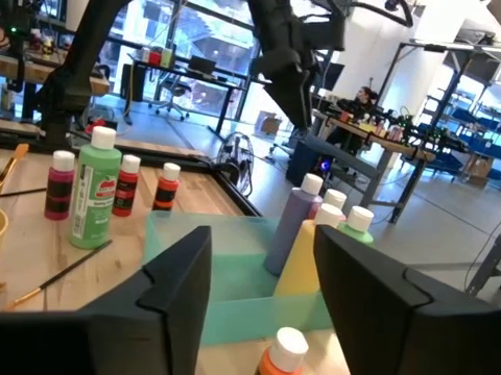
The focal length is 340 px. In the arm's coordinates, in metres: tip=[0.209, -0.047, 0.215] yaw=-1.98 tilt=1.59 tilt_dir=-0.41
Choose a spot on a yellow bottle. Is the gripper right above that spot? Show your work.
Yellow bottle: at (299, 279)
Spot straight below the gripper: below the picture
Offset right in the picture ~ 0.110 m
Offset up in the picture ~ 0.252 m
Picture right, in the arm's axes = (cos(yaw), sin(yaw)) = (cos(-1.98), sin(-1.98)) = (-0.398, -0.917)
Picture up, in the arm's axes = (-sin(yaw), cos(yaw)) = (0.917, -0.398)
Move = offset right * picture right + offset up * picture up = 0.110 * (-0.398, -0.917) + 0.252 * (0.917, -0.398) = (0.187, -0.201) m
Goal = tip + move = (0.209, -0.047) + (0.187, -0.201) = (0.396, -0.248) m
Distance to move = sqrt(0.187**2 + (-0.201)**2) = 0.275 m
Lined up (within 0.02 m)? 0.275 >= 0.02, so no
